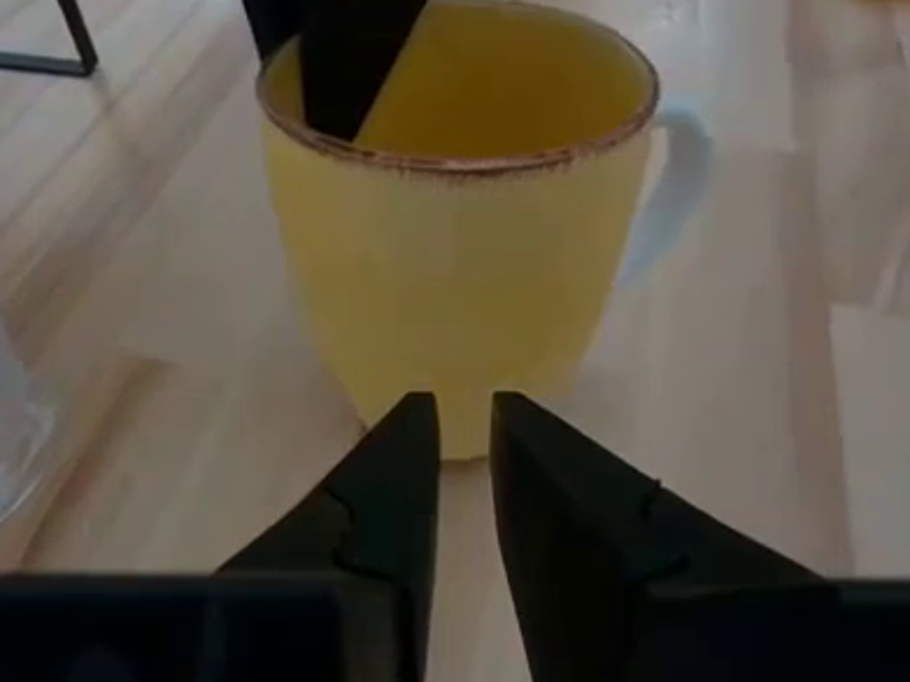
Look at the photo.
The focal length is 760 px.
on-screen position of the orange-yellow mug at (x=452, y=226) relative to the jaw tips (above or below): above
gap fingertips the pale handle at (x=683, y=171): 0.222 m
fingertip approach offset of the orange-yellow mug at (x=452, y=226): 0.035 m
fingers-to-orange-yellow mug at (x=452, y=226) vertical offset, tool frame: 0.022 m up
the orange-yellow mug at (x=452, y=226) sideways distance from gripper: 0.001 m to the left
